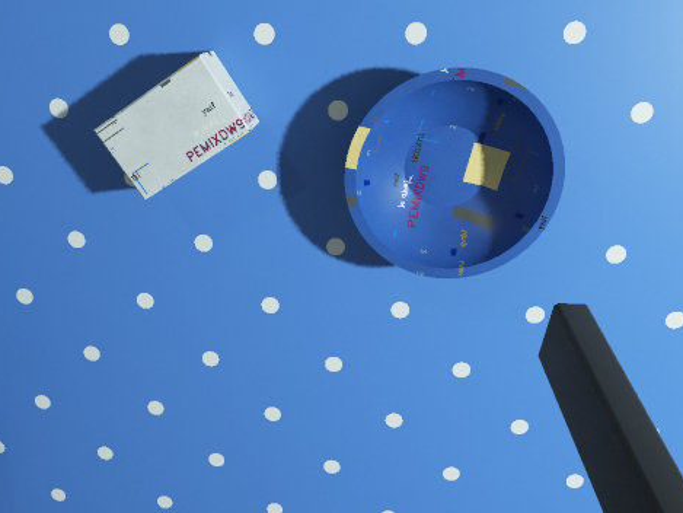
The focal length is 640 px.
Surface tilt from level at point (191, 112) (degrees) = 0°
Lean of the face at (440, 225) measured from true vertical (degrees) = 53°
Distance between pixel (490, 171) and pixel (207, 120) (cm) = 12 cm
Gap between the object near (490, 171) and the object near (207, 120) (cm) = 4 cm
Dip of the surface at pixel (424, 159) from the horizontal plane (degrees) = 0°
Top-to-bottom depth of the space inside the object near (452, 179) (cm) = 2 cm
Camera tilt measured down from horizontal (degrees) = 69°
